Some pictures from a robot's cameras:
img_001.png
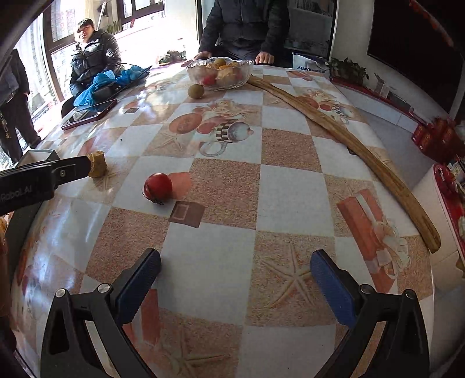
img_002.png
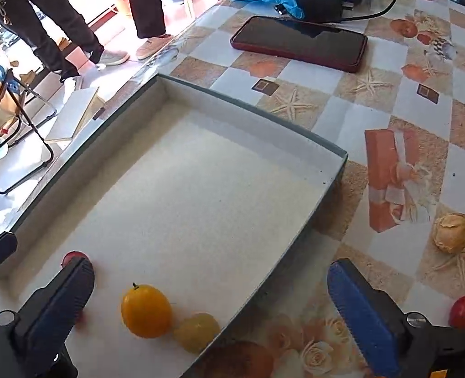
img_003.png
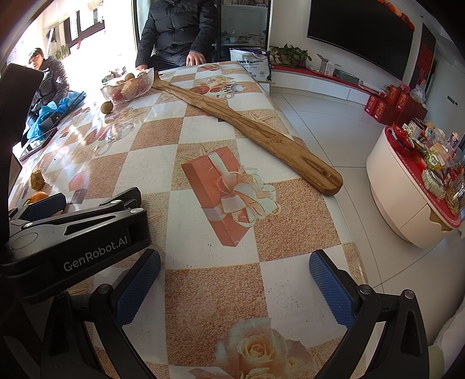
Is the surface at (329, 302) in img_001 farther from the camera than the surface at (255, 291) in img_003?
no
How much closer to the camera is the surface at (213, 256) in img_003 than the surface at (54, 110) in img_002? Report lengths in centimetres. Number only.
119.8
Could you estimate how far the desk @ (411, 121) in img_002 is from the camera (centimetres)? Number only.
21.7
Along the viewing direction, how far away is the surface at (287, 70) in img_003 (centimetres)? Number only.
141.1
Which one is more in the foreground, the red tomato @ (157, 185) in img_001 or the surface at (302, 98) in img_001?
red tomato @ (157, 185) in img_001
